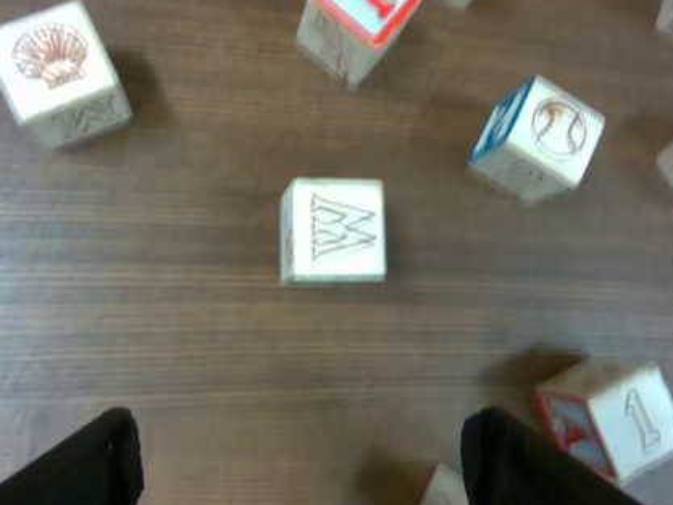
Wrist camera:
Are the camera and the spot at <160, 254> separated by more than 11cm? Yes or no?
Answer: yes
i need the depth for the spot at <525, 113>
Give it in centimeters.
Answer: 18.3cm
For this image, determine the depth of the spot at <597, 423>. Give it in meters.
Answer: 0.176m
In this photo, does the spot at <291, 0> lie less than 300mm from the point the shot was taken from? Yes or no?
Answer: yes
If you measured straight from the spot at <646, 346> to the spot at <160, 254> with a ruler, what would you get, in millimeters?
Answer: 194mm
